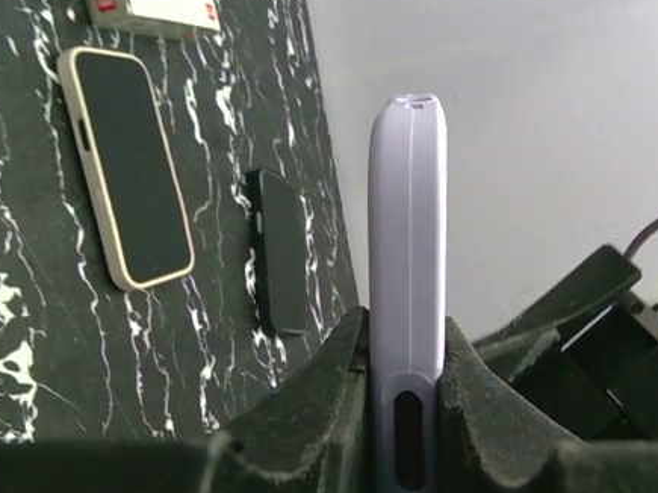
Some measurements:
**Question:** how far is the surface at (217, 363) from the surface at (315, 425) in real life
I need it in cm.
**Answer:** Approx. 43.3 cm

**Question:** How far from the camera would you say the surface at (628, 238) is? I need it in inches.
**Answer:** Approx. 27.9 in

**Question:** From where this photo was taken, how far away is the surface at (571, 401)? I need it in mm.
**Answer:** Approx. 275 mm

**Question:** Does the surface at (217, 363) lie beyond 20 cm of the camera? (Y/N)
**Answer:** Y

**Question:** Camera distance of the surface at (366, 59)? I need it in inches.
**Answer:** Approx. 32.3 in

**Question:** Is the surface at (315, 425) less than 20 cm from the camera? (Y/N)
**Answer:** Y

